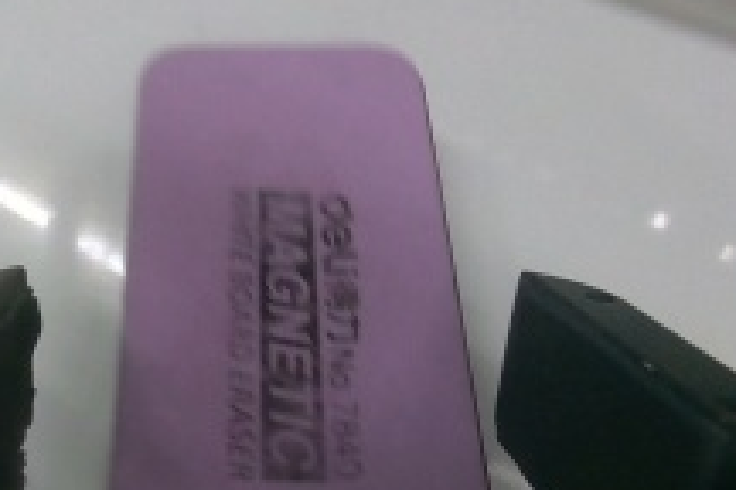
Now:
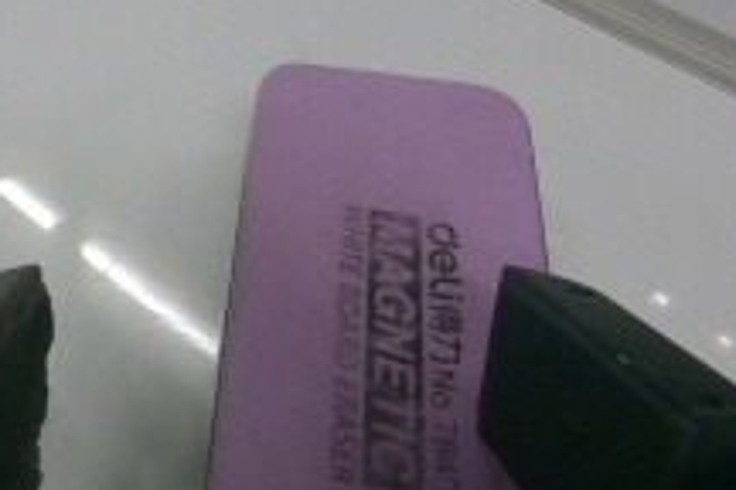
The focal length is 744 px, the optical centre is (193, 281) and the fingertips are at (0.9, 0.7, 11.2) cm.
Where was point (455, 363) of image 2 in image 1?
[353, 341]
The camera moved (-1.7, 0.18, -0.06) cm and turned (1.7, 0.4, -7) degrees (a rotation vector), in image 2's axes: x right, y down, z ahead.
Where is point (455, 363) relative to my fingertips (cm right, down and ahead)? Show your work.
Same point in image 1: (353, 341)
Lens distortion: small
Corrected for the turn = (353, 341) rotated by (-1.7, -0.4, 7) degrees = (338, 382)
Parallax in x = 338 − 455 = -117 px
Pixels from centre = 338 − 193 = 145 px
Depth = (focal length × move right − pixels from centre × move ahead) / parallax = (744 × (-1.7) − 145 × (-0.06)) / (-117) = (-1264.8 − (-8.7)) / (-117) = -1256.1 / (-117) = 10.7 cm
Right of the camera = (x − centre x) × depth / focal length = (455 − 193) × 10.7 / 744 = 3.8 cm
Down from the camera = (y − centre y) × depth / focal length = (363 − 281) × 10.7 / 744 = 1.2 cm
Offset = (right, down, depth) − fingertips = (3.8, 1.2, 10.7) − (0.9, 0.7, 11.2) = (2.9, 0.5, -0.5) cm
Between the fingers? maybe
